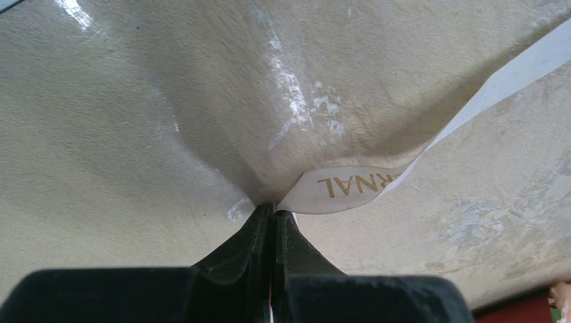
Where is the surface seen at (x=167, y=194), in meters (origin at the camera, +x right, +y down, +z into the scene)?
(-0.056, 0.015, 0.133)

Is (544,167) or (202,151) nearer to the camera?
(202,151)

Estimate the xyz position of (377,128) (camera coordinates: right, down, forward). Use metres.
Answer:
(0.040, -0.015, 0.133)

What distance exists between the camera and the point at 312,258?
0.263 ft

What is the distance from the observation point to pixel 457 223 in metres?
0.209

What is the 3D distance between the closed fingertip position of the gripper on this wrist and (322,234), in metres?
0.048

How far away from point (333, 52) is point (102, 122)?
0.087 m

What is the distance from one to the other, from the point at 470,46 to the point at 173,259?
0.180 metres

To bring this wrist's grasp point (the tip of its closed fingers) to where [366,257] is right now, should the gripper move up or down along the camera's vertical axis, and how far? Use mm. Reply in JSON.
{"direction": "down", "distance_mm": 45}

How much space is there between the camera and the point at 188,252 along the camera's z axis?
0.542ft

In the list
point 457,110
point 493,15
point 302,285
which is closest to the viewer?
point 302,285

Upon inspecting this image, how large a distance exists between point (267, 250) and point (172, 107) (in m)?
0.061

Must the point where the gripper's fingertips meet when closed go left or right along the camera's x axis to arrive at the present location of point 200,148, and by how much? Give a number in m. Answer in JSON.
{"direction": "left", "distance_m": 0.029}

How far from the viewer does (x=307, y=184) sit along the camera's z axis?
14.4 centimetres

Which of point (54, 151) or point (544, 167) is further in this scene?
point (544, 167)

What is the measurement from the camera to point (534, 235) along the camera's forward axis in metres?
0.251

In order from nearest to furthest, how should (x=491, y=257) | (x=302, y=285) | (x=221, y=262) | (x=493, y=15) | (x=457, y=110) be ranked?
(x=302, y=285) → (x=221, y=262) → (x=493, y=15) → (x=457, y=110) → (x=491, y=257)

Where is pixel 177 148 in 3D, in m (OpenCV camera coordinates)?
(-0.045, -0.006, 0.118)

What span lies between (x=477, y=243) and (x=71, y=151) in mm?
280

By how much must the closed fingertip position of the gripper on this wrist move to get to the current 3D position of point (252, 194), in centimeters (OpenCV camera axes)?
(-1.1, -0.9, -0.4)

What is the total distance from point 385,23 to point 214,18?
0.192 ft

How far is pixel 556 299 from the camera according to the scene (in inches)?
12.99

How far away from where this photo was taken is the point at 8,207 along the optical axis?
12.0 cm

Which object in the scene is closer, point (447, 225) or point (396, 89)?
point (396, 89)

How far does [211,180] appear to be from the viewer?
132mm

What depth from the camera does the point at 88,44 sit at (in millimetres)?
87
